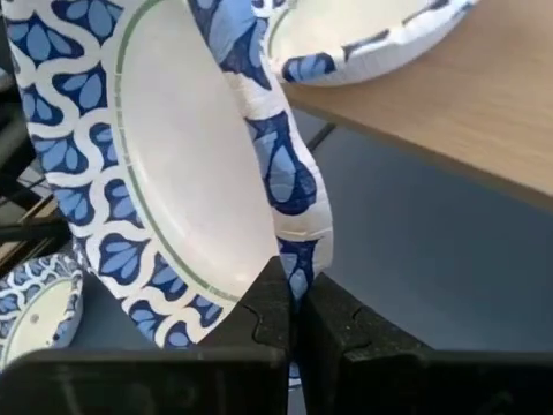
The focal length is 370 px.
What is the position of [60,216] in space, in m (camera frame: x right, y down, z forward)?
(-0.321, 0.013, 0.531)

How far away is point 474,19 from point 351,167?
0.189 metres

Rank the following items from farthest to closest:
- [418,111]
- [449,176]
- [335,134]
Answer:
[335,134] → [449,176] → [418,111]

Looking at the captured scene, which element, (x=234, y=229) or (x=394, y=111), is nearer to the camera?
(x=234, y=229)

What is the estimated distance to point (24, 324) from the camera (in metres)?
0.463

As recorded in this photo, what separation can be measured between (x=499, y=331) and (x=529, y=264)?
2.11 inches

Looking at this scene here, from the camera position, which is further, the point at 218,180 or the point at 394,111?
the point at 394,111

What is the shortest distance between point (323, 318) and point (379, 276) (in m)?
0.254

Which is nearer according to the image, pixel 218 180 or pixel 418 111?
pixel 218 180

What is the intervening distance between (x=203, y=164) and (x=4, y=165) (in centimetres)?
75.6

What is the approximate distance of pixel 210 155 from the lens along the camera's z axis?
15.3 centimetres

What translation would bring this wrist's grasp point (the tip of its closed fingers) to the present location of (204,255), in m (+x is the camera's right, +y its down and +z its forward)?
(-0.035, 0.002, 0.051)

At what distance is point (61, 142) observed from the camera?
0.152 meters

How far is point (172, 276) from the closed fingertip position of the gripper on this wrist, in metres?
0.072

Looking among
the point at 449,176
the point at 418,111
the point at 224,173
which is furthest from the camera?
the point at 449,176

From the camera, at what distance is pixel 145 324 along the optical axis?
153 mm

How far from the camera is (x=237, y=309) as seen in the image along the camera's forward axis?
7.2cm

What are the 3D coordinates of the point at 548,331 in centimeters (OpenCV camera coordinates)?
(17.2, 7.9, 24.5)

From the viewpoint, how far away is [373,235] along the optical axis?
0.333 meters

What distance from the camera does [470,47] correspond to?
0.656ft

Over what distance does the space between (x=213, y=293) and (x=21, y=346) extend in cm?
43.7

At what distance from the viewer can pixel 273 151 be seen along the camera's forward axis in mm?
78

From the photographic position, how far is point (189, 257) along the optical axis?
0.533 feet

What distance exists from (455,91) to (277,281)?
6.05 inches

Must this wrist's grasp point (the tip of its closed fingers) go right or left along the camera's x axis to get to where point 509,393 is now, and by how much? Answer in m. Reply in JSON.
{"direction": "right", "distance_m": 0.018}

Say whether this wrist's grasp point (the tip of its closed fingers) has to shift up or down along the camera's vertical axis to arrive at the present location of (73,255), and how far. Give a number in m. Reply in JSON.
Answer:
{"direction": "down", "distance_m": 0.048}

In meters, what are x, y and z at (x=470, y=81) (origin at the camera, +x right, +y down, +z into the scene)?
(0.095, -0.062, 0.188)
